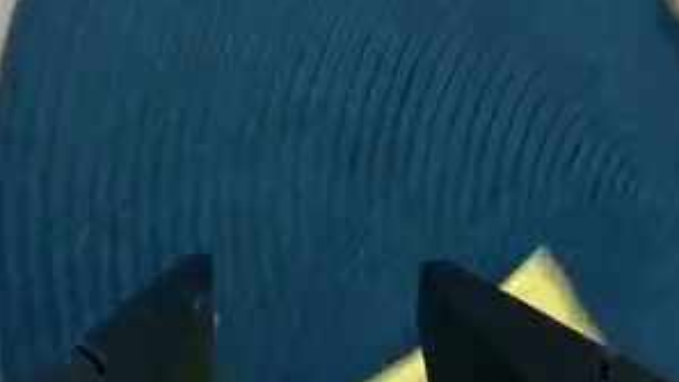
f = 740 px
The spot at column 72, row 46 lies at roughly 169 millimeters from the camera.
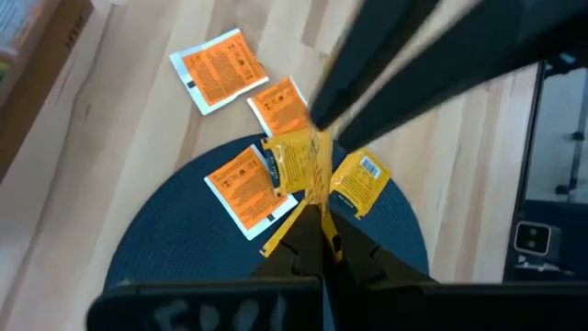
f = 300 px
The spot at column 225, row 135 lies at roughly 318 millimeters from the camera.
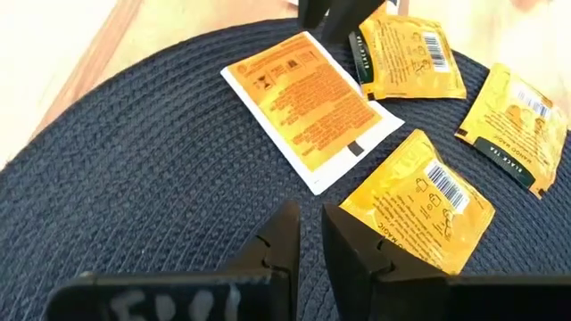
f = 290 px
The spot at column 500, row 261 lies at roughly 152 millimeters from the camera.
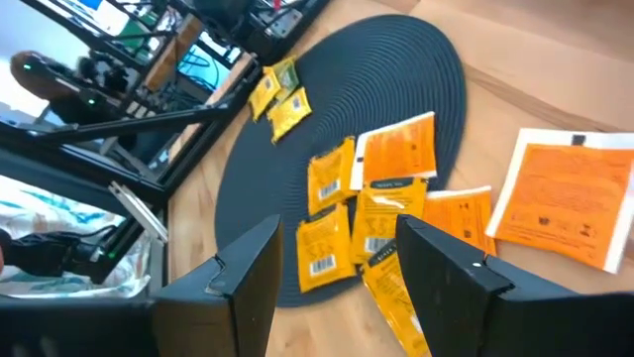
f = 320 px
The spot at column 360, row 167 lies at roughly 318 millimeters from the camera.
